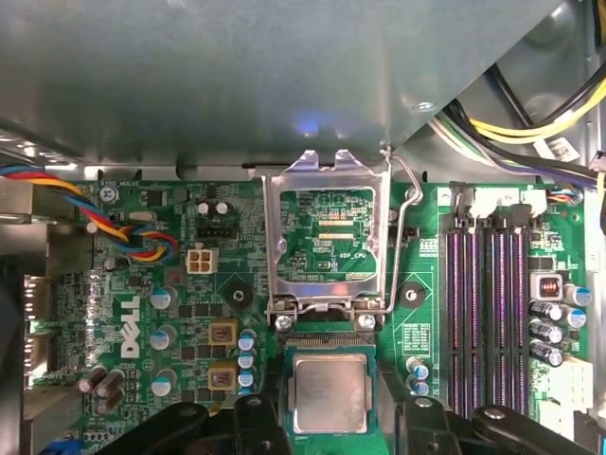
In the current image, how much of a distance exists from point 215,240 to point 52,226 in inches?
2.37

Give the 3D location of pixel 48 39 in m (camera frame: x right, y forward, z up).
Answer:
(-0.045, 0.066, 0.035)

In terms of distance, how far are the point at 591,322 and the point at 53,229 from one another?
23.9 cm

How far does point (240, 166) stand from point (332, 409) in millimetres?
114

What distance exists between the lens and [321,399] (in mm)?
158

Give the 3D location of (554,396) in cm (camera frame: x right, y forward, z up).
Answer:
(11.1, 16.3, -7.1)

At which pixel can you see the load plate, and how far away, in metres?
[322, 238], 0.165 metres

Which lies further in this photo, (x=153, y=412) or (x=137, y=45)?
(x=153, y=412)

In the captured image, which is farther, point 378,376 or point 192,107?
point 378,376

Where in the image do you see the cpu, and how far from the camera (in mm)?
(330, 389), 158 mm

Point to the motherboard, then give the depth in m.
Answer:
(190, 314), 0.162 m

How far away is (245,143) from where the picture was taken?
0.136 m

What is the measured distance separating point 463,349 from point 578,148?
115mm

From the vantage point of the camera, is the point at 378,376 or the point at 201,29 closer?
the point at 201,29

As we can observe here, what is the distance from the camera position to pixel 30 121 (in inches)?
4.36

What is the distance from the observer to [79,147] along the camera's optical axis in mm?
139

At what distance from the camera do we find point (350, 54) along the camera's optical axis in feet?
0.232

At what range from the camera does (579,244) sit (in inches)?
6.67

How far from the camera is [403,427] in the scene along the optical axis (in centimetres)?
9.8

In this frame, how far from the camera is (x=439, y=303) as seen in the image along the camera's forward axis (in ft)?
0.543
